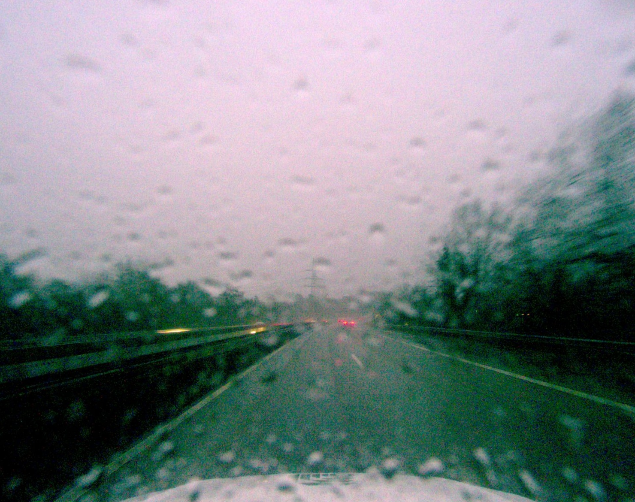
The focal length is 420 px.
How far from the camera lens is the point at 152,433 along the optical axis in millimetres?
5354

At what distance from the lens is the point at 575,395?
794 cm

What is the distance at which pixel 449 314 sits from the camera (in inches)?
1564

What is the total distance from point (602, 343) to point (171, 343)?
14.0 metres

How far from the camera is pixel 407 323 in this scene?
4897 centimetres

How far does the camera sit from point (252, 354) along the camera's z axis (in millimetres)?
17448

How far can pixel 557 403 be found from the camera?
694cm

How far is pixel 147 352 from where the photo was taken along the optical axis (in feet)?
29.3

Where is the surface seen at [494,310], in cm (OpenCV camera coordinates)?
(1513, 514, 3553)

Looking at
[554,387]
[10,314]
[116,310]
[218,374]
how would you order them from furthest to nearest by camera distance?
1. [116,310]
2. [10,314]
3. [218,374]
4. [554,387]

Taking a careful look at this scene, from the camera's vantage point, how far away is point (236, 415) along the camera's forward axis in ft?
20.2

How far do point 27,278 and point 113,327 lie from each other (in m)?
12.8

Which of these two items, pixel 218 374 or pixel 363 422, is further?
pixel 218 374

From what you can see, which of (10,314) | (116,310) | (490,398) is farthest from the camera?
(116,310)

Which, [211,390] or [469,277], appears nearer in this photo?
[211,390]

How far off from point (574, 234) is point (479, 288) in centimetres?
1722

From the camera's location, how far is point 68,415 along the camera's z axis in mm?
6639

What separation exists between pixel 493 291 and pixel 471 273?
14.5 feet

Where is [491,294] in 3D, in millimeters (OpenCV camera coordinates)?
(15467, 3894, 36959)

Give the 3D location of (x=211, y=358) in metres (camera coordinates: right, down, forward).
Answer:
(-3.64, 3.64, 13.82)

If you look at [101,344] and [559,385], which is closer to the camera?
[101,344]

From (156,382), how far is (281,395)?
11.6 feet

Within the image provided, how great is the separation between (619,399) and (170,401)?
8061 millimetres
